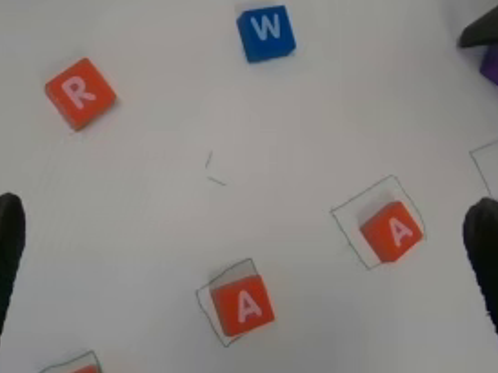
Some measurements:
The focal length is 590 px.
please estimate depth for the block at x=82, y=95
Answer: 0.336 m
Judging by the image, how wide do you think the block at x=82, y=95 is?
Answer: 0.032 m
